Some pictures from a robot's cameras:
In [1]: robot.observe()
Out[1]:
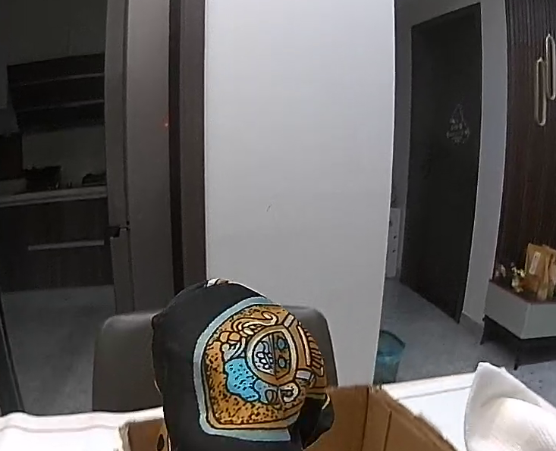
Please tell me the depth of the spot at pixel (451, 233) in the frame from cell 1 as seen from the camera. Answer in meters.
~3.06m
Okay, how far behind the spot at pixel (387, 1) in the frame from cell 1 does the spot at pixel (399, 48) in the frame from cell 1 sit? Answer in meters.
~2.16m
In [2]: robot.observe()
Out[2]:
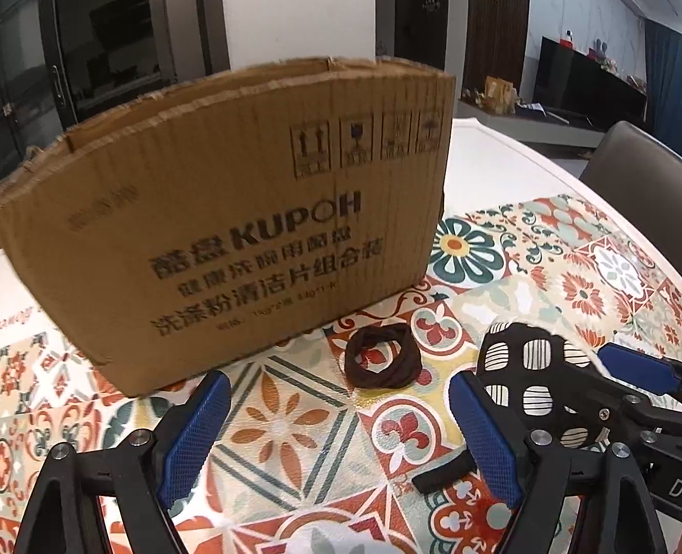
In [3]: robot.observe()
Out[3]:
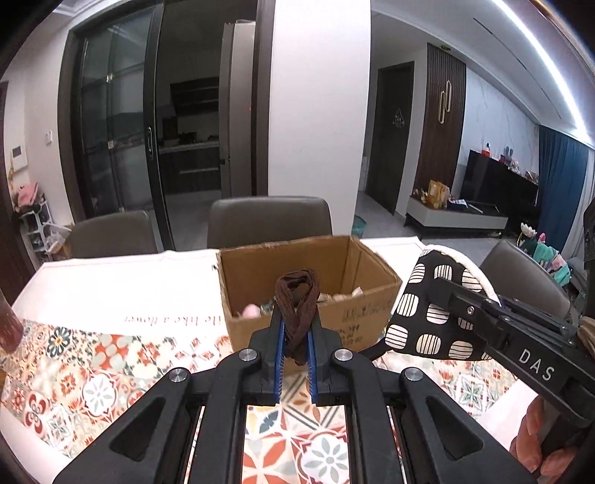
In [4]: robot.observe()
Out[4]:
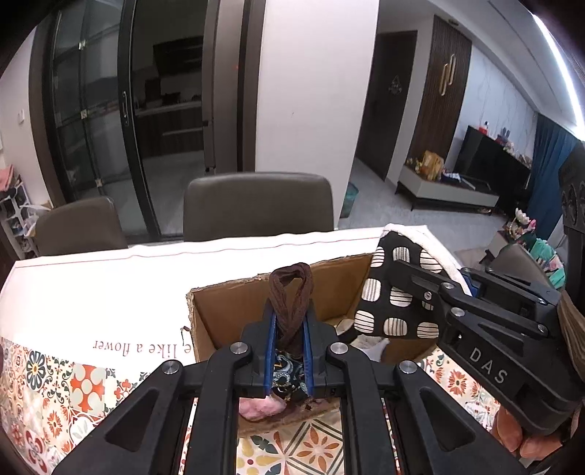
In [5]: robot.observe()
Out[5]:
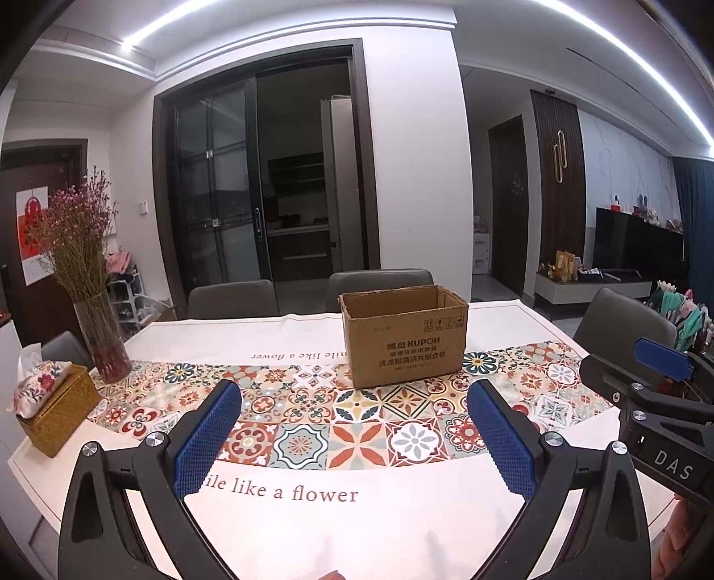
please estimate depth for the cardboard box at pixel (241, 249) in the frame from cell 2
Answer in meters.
~0.14m
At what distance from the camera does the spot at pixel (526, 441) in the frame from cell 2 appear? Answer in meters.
~0.07m
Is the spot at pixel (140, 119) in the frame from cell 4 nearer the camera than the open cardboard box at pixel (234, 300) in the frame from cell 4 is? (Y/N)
N
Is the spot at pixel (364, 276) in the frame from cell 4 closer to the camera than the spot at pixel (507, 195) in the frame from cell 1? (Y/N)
Y
